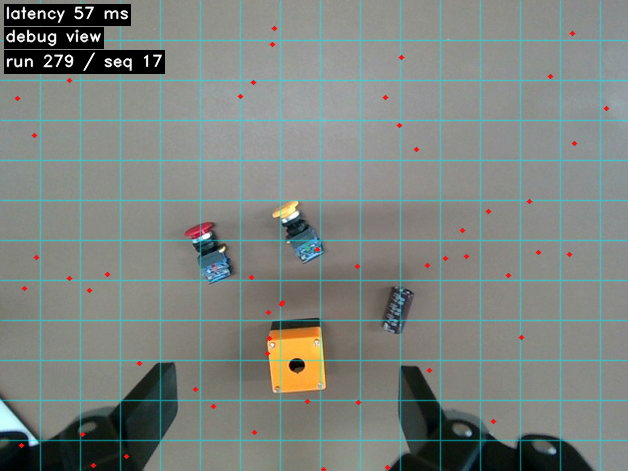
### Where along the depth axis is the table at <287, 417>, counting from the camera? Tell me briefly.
0.592 m, roughly.

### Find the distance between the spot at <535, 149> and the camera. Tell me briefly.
0.515 m.

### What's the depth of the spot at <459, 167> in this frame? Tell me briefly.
I'd estimate 0.518 m.

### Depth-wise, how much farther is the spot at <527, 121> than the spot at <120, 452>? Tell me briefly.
The spot at <527, 121> sits 0.411 m further back.

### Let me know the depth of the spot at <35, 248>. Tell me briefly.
0.527 m.

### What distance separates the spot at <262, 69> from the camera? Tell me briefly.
About 0.486 m.

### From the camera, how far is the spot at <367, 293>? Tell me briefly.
0.552 m from the camera.

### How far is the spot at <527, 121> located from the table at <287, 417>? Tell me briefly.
It's about 0.556 m.

